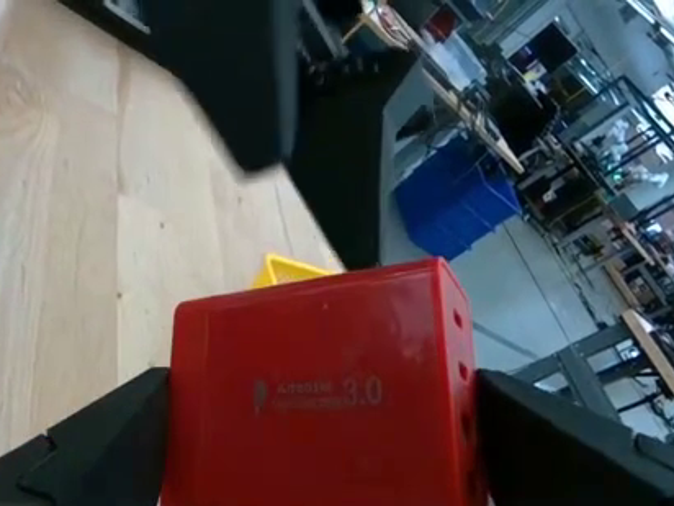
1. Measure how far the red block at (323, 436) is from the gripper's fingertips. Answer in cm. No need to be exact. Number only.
2
